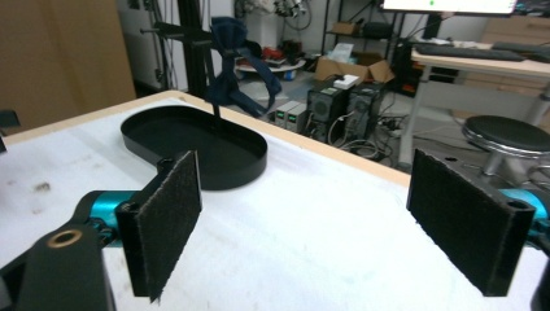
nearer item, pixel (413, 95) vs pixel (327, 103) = Pixel (327, 103).
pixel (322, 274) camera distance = 0.30 metres.
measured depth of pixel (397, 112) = 2.45 metres.
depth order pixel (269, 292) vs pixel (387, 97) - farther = Pixel (387, 97).
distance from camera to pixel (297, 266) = 0.30 metres.
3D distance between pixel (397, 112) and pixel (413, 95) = 0.48 metres.
